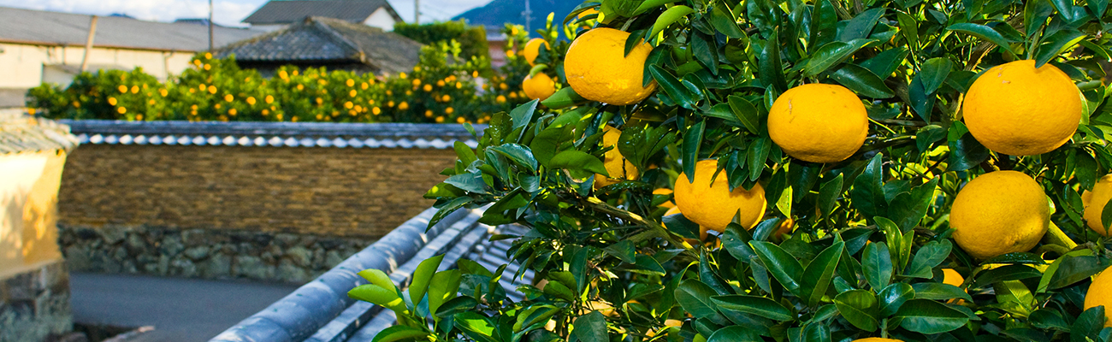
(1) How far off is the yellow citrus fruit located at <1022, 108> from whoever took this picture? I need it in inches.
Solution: 25.4
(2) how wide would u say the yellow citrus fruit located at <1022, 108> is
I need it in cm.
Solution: 9.0
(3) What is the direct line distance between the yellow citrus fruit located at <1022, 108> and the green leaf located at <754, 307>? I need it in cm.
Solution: 25.3
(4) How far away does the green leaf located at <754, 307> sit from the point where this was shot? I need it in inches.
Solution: 25.6
